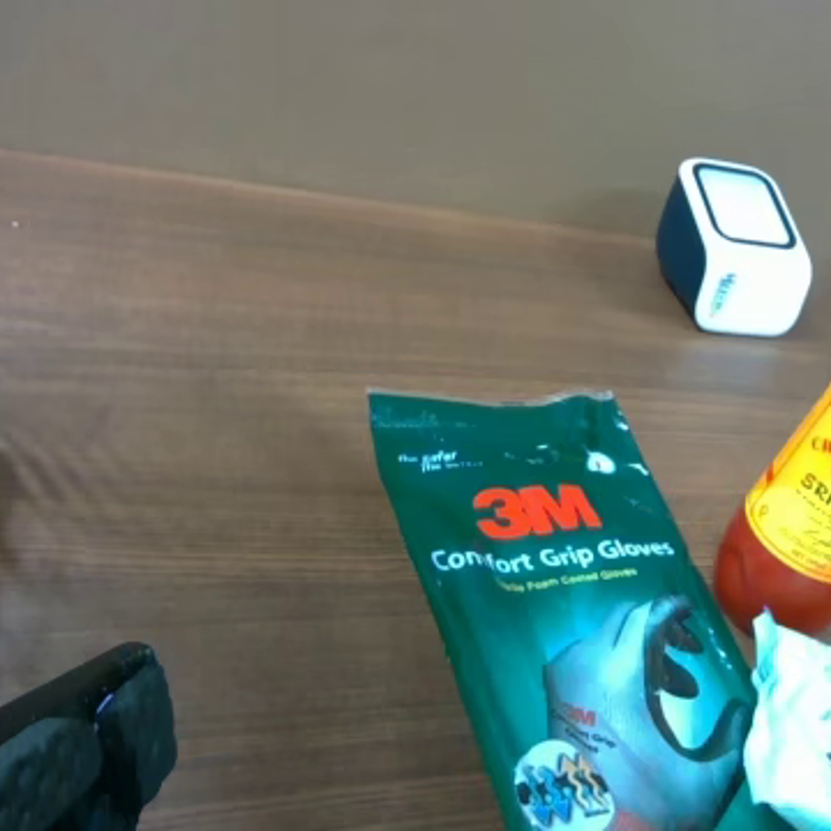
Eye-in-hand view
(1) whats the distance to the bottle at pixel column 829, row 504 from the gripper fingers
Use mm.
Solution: 228
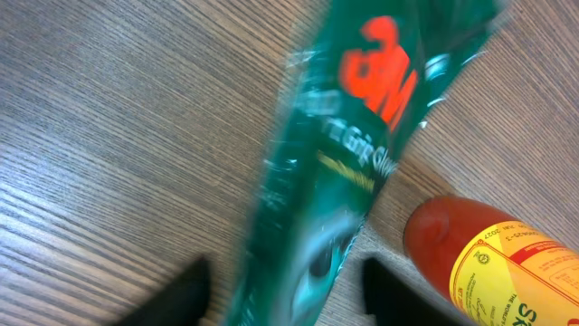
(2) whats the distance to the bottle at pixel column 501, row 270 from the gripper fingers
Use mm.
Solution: 109
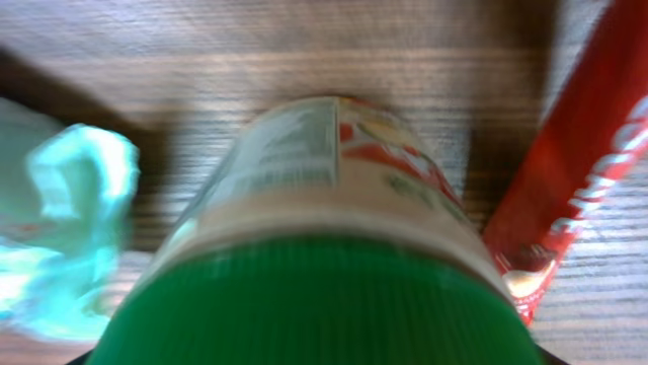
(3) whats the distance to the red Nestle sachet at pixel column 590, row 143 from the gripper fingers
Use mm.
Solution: 75
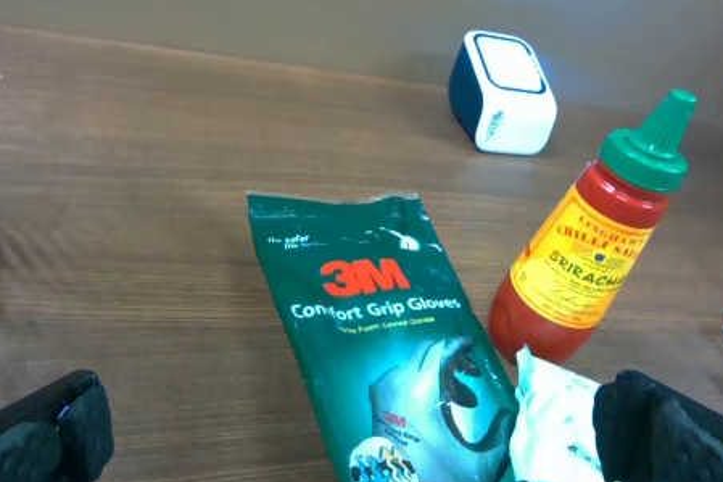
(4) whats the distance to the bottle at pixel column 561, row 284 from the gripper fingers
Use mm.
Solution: 231
